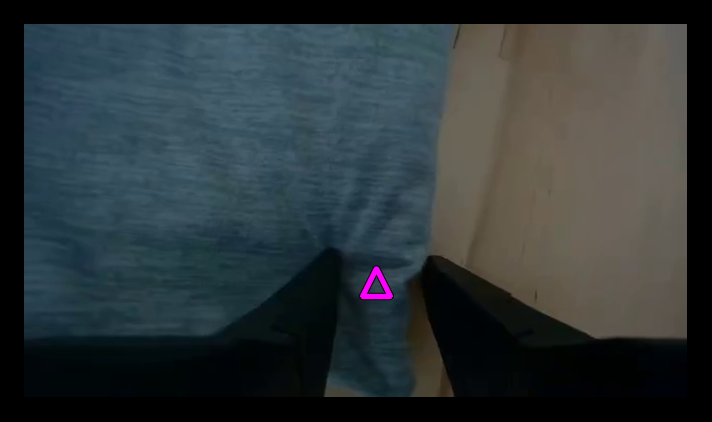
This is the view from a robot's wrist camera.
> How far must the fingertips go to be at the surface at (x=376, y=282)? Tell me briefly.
The surface at (x=376, y=282) sits 1cm from the gripper's fingertips.
